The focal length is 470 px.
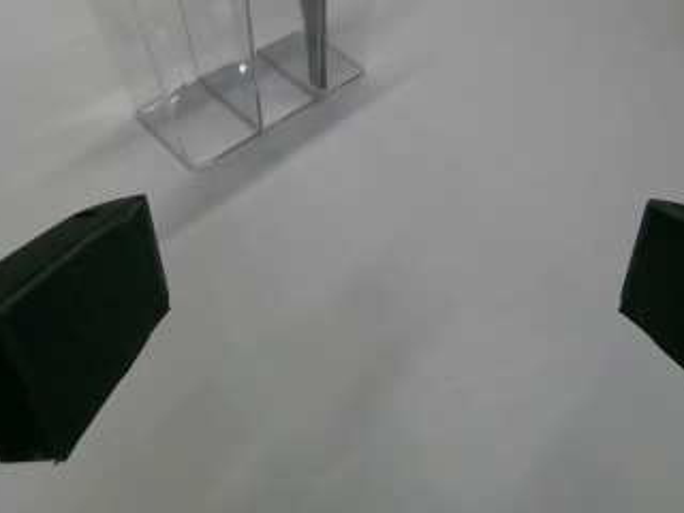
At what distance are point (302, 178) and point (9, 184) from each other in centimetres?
13.8

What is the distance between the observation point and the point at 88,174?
234 millimetres

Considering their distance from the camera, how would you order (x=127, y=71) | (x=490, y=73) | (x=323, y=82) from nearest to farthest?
(x=127, y=71), (x=323, y=82), (x=490, y=73)

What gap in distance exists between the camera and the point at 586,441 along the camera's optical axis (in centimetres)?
17.8

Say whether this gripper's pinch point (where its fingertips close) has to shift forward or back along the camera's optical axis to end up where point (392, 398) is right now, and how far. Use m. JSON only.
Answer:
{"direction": "forward", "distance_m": 0.076}

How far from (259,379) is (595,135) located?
23.9 cm

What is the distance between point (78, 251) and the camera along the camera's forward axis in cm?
6.7

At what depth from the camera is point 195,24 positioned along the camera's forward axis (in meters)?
0.181

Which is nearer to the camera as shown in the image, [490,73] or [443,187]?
[443,187]

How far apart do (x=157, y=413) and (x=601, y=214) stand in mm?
231

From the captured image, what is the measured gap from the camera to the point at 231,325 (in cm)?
19.6

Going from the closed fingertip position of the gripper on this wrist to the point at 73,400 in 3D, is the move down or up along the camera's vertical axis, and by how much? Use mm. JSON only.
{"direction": "down", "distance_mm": 25}

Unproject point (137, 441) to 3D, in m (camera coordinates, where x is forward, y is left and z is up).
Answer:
(0.171, 0.073, -0.067)

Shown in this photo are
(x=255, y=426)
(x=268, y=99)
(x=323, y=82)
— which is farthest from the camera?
(x=323, y=82)

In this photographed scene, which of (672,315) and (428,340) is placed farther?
(428,340)

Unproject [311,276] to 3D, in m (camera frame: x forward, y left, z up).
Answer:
(0.210, 0.014, -0.009)

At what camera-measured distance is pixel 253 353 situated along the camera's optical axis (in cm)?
19.0

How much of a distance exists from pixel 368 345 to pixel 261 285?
0.054m

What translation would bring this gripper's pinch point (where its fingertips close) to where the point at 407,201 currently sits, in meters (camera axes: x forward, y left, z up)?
(0.129, -0.023, 0.023)

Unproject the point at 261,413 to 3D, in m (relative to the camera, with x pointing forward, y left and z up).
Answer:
(0.178, 0.030, -0.060)

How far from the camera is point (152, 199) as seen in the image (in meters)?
0.228

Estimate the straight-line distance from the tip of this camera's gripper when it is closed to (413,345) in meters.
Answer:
0.100

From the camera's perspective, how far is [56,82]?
0.876 ft

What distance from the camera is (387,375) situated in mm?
188

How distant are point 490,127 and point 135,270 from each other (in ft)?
0.786

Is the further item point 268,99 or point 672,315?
point 268,99

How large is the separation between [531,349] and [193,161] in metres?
0.183
